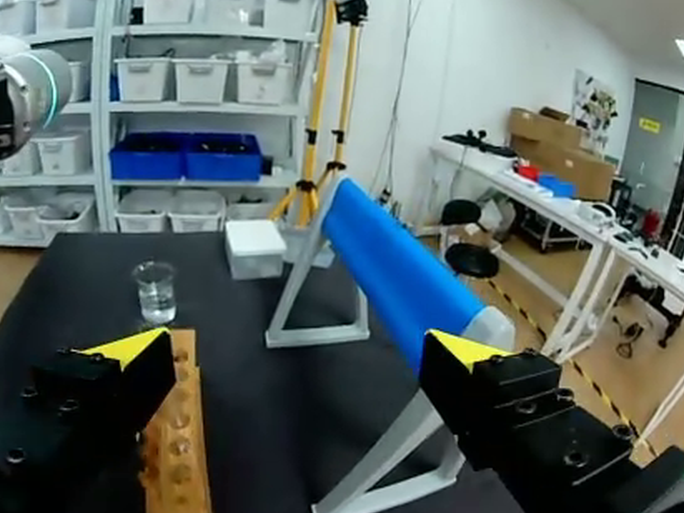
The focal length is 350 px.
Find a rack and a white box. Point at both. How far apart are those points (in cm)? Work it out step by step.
Rack: at (178, 443), depth ≈ 25.1 cm
White box: at (255, 247), depth ≈ 66.0 cm
Gap in the image plane ≈ 14.3 cm
Depth gap = 66.0 − 25.1 = 40.9 cm
Straight-line distance = √(gap in the image plane² + depth gap²) = √(14.3² + 40.9²) = 43.3 cm
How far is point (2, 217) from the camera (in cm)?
172.3
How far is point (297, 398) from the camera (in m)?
0.41
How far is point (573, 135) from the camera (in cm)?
283.4
